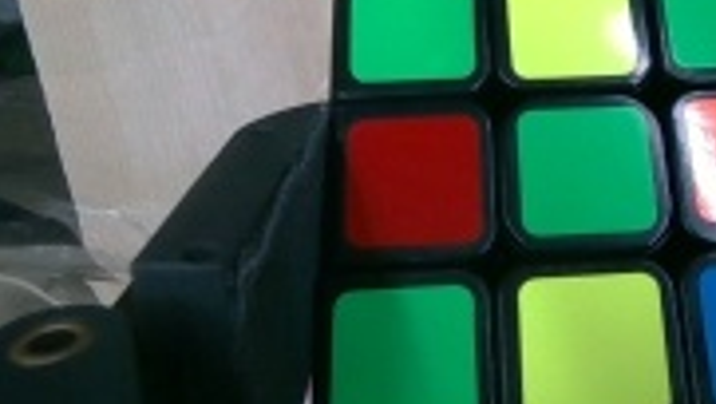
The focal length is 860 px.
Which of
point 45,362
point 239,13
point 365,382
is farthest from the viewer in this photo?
point 239,13

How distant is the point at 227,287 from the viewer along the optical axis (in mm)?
70

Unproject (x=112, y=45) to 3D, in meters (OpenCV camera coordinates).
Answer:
(-0.082, -0.054, 0.307)

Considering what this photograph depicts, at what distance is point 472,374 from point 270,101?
0.219 meters

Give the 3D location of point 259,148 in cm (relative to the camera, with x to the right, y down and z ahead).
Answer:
(-1.0, -0.6, 9.1)

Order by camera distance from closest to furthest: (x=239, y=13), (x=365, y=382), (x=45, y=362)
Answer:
(x=45, y=362), (x=365, y=382), (x=239, y=13)

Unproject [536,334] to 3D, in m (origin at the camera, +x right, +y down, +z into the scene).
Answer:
(0.018, 0.013, 0.088)

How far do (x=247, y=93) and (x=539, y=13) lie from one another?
8.05 inches

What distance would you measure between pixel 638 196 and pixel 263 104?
0.715 ft

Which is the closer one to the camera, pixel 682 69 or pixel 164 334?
pixel 164 334

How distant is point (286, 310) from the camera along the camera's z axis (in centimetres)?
8.1

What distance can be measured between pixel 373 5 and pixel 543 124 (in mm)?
28

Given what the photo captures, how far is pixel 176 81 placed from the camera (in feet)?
0.993

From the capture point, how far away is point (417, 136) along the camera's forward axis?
96 mm

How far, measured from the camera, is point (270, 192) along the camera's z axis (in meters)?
0.081

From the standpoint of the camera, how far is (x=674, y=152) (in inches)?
3.61

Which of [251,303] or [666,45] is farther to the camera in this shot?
[666,45]

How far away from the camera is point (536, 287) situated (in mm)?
89

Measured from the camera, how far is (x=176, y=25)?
0.304 m

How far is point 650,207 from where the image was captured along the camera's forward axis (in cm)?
9.0

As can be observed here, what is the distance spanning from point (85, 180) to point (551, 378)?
24.5 centimetres

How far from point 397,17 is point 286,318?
1.66 inches

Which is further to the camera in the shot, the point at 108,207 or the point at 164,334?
the point at 108,207
